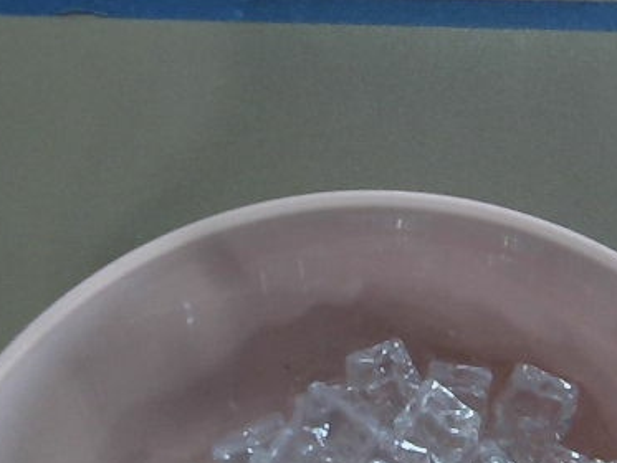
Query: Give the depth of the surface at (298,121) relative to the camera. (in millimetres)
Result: approx. 262 mm
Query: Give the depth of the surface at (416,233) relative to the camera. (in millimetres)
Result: approx. 164 mm
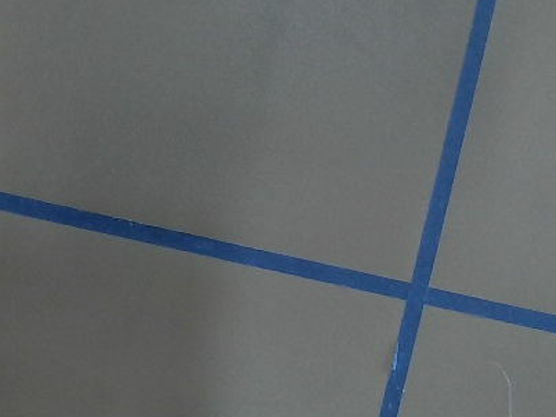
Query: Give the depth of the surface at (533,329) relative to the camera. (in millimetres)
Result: approx. 350 mm
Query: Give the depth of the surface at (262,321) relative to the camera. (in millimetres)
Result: approx. 348 mm
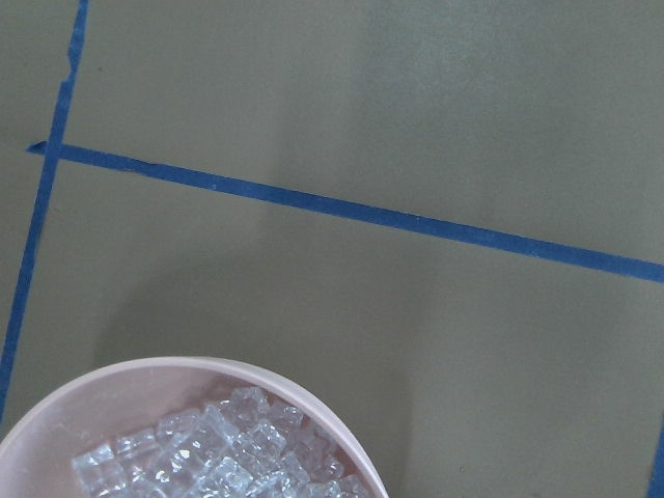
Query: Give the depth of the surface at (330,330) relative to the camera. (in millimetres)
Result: approx. 291 mm
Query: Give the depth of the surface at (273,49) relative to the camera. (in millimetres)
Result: approx. 300 mm
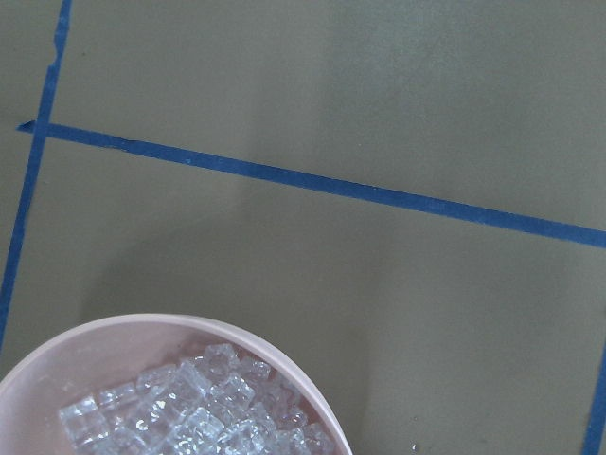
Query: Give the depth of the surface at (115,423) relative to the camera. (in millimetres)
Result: approx. 267 mm
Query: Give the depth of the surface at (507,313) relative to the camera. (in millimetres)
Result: approx. 276 mm
